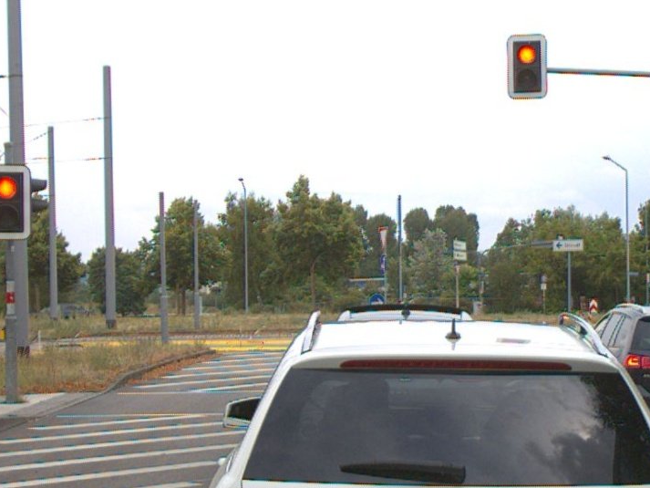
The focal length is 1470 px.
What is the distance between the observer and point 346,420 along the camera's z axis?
172 inches

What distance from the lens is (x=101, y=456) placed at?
1462 cm

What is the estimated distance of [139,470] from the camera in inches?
521

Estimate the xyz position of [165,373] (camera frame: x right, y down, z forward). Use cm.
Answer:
(-295, 229, 2760)

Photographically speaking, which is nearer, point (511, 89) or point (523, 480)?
point (523, 480)

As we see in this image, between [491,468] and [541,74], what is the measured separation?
20295 mm

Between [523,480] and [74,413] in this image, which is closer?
[523,480]

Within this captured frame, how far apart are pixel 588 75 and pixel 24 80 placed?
39.8 ft

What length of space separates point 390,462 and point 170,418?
47.9ft

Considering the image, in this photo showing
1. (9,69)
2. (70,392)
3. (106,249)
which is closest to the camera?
(70,392)

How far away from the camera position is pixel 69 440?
1603 centimetres

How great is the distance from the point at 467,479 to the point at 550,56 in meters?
20.4

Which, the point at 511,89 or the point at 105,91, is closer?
the point at 511,89

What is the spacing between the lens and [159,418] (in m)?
18.7

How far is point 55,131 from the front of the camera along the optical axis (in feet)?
224

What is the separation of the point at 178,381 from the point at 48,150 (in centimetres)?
4388

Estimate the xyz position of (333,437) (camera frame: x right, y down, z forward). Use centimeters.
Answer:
(2, 54, 429)

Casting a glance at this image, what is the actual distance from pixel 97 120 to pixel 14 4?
2064cm

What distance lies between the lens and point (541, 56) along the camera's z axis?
24090 millimetres

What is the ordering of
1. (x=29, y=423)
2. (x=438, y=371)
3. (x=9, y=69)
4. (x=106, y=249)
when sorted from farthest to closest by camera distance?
(x=106, y=249), (x=9, y=69), (x=29, y=423), (x=438, y=371)

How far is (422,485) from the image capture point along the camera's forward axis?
4269 millimetres

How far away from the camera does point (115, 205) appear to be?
51.0m

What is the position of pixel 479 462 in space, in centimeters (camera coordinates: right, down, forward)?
(45, 61, 428)
